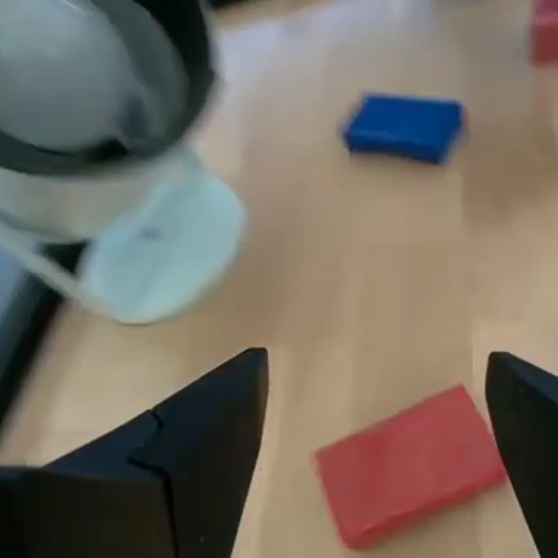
Tell me how long the blue block at (406,126) is, end to end. Measure in inches. Just the number.
2.6
Estimate the distance from the camera to the red block at (411,464). Measure in inches. Just the number.
6.8
